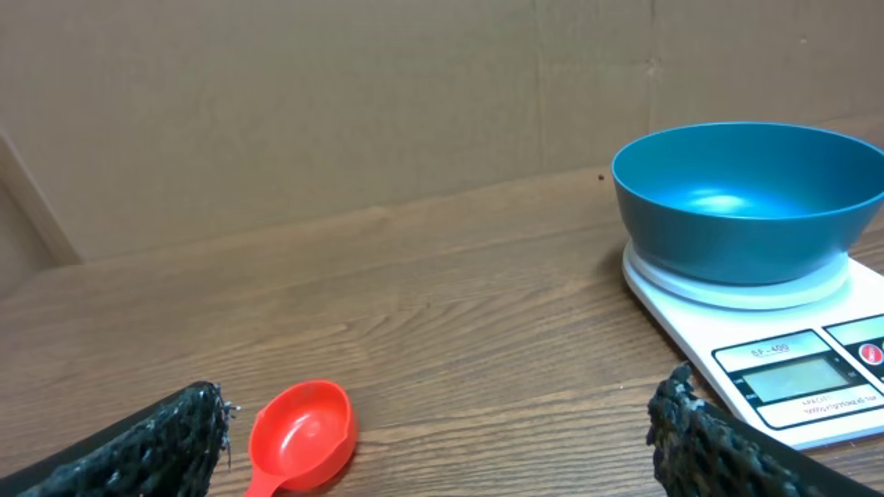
> Which way is the white scale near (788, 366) from the fingertips, left or right, and how far? Tell me briefly.
Should be 0.204 m right.
> Please tell me how far I should go up or down in the gripper's frame to center on the red measuring scoop. Answer in a sentence.
Go 0.160 m down.
> Determine the axial distance between the fingertips and the white scale. Tell me briefly.
0.135 m ahead.
> The blue bowl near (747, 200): how far in front of the fingers, along the direction the hand points? Tell me briefly.
Still 0.284 m.
